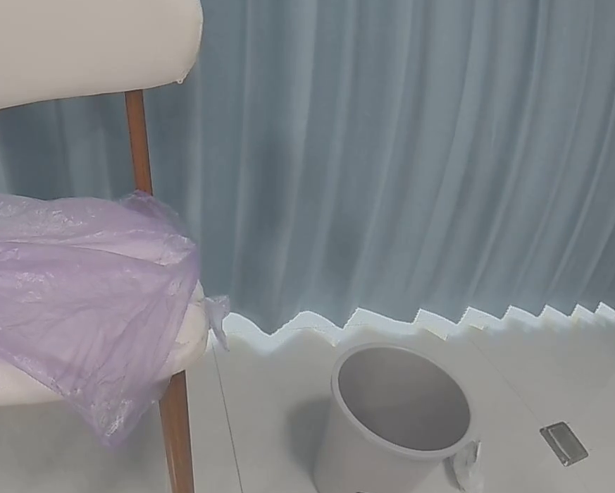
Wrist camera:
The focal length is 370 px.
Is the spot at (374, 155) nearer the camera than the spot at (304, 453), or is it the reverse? the spot at (304, 453)
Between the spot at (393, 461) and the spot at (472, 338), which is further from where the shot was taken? the spot at (472, 338)
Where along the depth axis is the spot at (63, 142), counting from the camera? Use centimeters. 62.7 centimetres
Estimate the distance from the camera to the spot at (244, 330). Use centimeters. 98.1 centimetres
